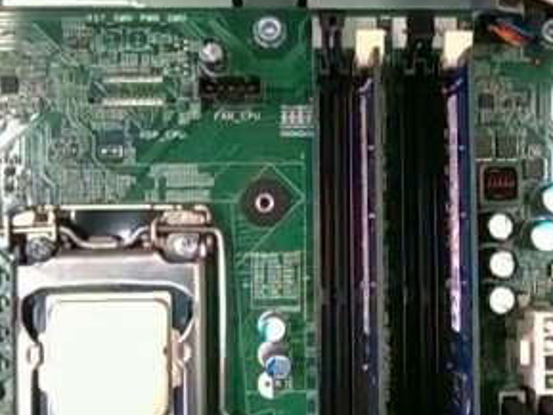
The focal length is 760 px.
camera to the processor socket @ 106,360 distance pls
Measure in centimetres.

~18.6 centimetres

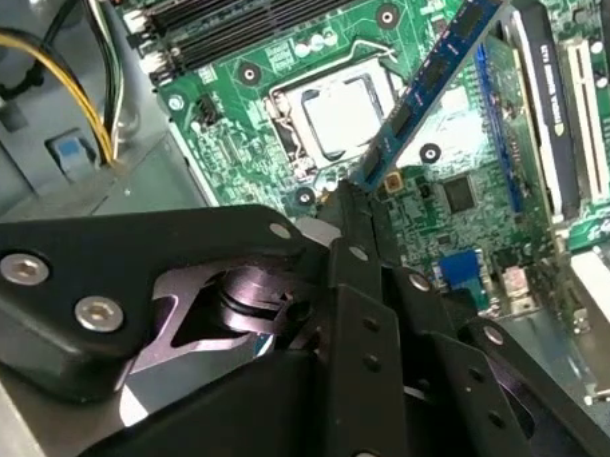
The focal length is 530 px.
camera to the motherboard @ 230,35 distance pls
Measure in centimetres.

~26.8 centimetres

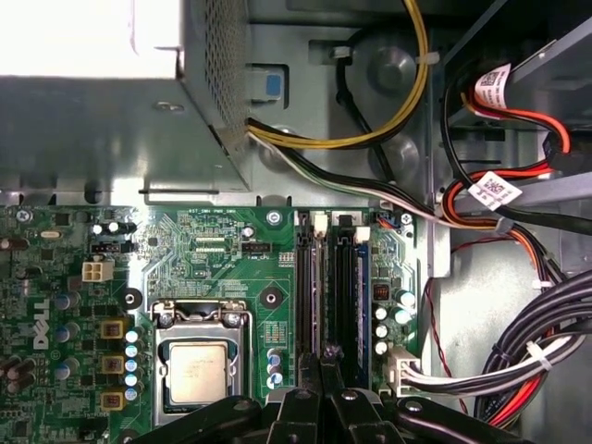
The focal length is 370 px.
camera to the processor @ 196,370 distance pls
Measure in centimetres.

~18.9 centimetres

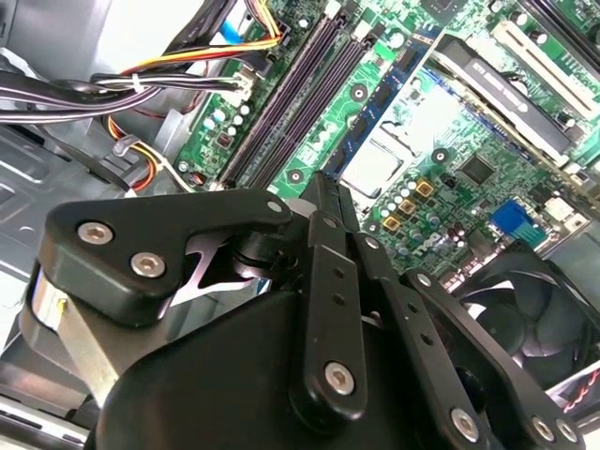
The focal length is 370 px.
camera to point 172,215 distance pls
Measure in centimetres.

~8.9 centimetres

